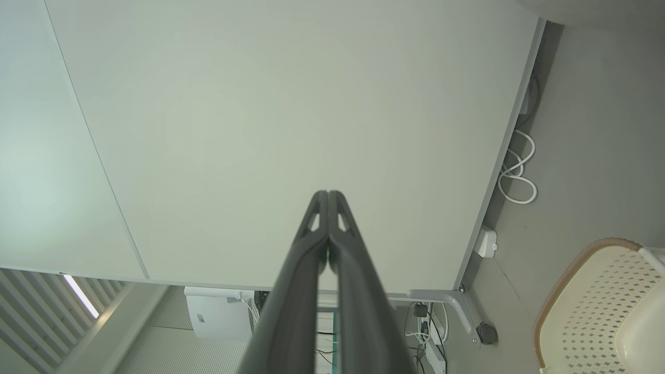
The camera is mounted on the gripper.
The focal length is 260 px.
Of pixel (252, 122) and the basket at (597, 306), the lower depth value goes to the basket at (597, 306).
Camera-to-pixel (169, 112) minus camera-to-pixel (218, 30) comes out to 88 millimetres.
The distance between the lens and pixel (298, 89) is 632 millimetres.
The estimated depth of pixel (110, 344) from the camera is 2019 millimetres.
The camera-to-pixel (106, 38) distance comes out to 575 millimetres.
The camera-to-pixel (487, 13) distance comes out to 543 millimetres.
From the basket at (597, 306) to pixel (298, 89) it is 732 millimetres.
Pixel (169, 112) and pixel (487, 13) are 802 millimetres apart.
